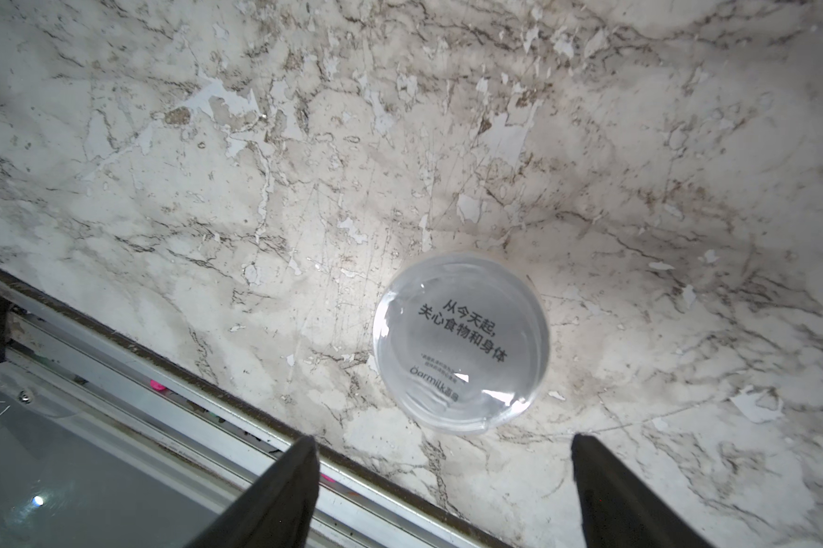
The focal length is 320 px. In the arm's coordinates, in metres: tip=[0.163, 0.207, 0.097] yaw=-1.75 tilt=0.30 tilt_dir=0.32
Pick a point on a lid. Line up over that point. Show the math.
Lid: at (458, 322)
Spot straight below the gripper: (452, 390)
Offset right in the image ≈ 0.001 m
Offset up in the image ≈ 0.029 m
Image right, in the arm's axes = (cos(yaw), sin(yaw)) = (cos(-1.75), sin(-1.75)) = (-0.178, -0.984)
Image up, in the arm's axes = (-sin(yaw), cos(yaw)) = (0.984, -0.178)
Move = offset right · image right + offset up · image up = 0.001 · (-0.178, -0.984) + 0.029 · (0.984, -0.178) = (0.028, -0.006) m
New position = tip + move = (0.163, 0.207) + (0.028, -0.006) = (0.191, 0.201) m
Length of the move = √(0.028² + (-0.006)²) = 0.029 m
Lined up before moving (within 0.02 m)? 0.029 ≥ 0.02, so no
